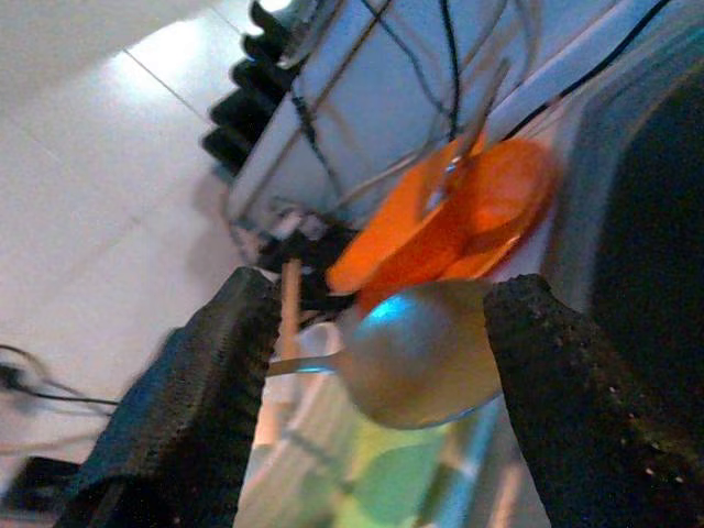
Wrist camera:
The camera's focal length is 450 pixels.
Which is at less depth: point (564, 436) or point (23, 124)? point (564, 436)
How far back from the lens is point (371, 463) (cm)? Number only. 24.5
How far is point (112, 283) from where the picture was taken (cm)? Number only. 73.8
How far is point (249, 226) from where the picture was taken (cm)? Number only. 87.0
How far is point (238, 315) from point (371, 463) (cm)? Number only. 19.7
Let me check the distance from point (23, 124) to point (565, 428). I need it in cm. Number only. 96.4
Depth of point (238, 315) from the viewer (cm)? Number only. 8.0
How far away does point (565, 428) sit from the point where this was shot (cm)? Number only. 7.0
